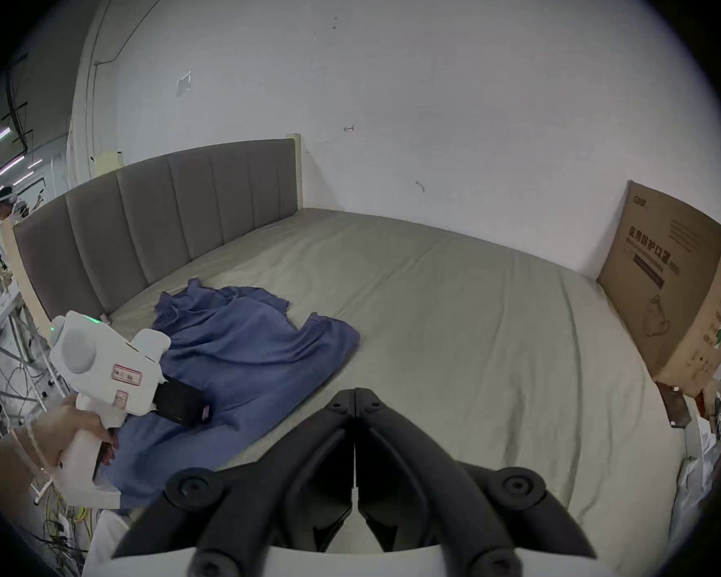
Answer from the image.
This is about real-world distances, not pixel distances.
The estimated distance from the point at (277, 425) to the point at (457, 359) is 291 mm.
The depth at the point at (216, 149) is 579 mm.
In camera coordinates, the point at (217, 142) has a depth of 1116 mm.
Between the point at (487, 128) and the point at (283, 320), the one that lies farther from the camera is the point at (487, 128).
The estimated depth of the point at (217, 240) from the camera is 692 mm.
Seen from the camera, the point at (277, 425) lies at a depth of 249 mm.
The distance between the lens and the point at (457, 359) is 355 mm.
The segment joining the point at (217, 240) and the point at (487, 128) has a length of 1054 mm.
